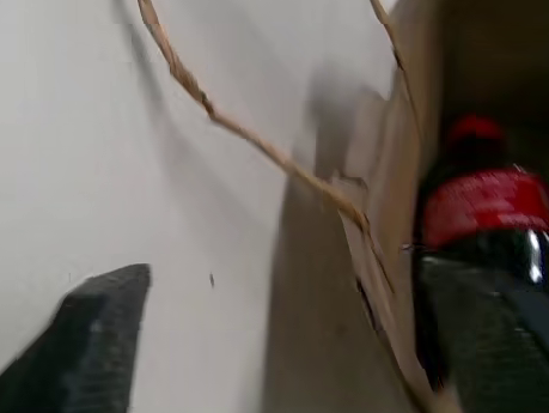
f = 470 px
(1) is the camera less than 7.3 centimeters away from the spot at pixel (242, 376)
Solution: no
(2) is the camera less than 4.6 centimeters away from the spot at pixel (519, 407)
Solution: no
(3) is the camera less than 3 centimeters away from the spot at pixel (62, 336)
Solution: no
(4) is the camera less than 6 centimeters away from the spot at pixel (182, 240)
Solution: no
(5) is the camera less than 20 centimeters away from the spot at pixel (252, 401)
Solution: yes
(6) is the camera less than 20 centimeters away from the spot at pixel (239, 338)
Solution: yes
